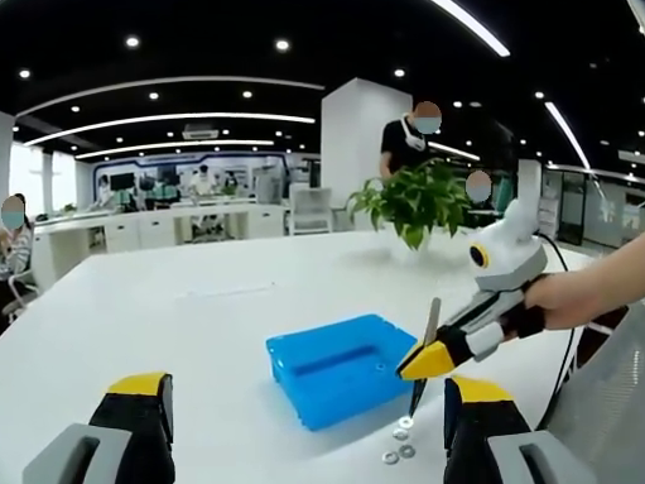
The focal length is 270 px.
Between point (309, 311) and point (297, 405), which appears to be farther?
point (309, 311)

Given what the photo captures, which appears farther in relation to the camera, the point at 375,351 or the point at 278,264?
the point at 278,264

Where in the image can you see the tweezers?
(415, 394)

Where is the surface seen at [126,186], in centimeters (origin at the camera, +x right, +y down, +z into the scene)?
(-410.4, -121.6, 443.0)

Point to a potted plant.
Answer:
[418,199]

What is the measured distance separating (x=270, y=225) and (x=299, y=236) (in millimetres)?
1777

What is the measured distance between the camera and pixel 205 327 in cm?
41.3

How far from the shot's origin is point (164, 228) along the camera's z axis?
2356 millimetres

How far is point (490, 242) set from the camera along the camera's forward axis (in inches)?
8.46

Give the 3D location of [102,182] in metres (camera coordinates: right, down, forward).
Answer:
(-4.774, -1.356, 4.257)

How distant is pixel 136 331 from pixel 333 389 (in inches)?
13.72

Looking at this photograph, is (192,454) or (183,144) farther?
(183,144)

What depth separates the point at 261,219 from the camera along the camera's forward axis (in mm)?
2912

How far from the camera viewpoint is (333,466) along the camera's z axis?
0.176m

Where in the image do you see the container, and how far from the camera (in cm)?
(340,365), 32.9 cm

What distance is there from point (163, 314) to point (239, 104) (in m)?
5.061

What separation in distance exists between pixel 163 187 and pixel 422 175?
5547 millimetres

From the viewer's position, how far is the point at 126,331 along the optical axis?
0.358 meters

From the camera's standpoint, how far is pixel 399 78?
3.270 meters

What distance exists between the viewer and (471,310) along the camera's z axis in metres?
0.240
